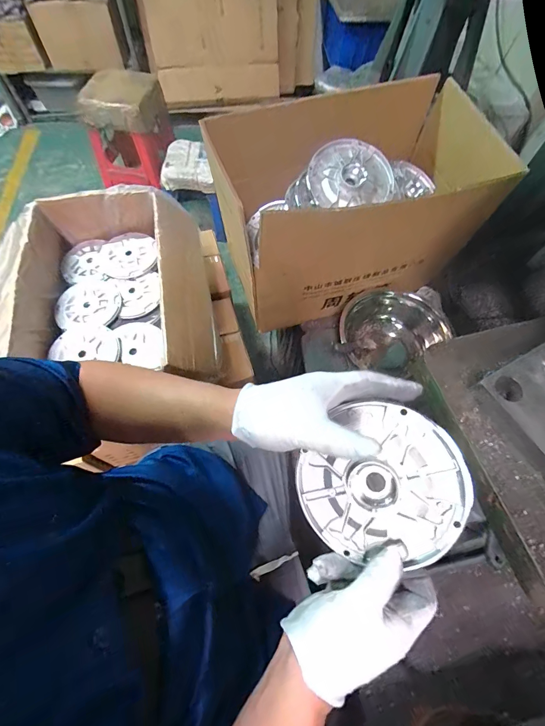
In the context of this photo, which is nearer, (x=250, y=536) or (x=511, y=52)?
(x=250, y=536)

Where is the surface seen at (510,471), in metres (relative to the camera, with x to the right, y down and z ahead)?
(0.225, 0.103, 0.318)

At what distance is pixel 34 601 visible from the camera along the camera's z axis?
0.185 m

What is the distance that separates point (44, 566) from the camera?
199 millimetres

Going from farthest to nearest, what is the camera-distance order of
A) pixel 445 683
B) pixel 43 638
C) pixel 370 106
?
pixel 370 106 > pixel 445 683 > pixel 43 638

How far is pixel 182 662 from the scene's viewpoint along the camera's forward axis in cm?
27.7

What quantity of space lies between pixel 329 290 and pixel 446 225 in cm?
22.7

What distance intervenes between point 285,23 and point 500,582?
252.1 cm

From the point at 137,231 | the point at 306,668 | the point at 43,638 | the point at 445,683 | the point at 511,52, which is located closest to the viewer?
the point at 43,638

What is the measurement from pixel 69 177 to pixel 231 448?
2.168 metres

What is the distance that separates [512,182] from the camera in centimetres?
53.2

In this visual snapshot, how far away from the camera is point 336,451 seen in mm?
244

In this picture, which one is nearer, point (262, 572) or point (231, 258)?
point (262, 572)

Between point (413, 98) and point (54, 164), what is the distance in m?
2.136

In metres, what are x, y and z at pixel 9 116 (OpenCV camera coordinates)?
(-1.583, -1.490, 2.033)

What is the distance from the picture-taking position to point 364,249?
0.584 m

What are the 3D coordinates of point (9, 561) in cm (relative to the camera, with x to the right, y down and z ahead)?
(-14.4, 10.9, 18.5)

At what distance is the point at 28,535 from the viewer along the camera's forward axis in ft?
0.662

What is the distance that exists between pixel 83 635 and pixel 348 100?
31.22 inches

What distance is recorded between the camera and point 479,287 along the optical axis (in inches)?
31.93

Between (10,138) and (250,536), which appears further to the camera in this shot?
(10,138)

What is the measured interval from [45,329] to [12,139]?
2179 mm

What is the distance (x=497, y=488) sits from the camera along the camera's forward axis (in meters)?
0.314
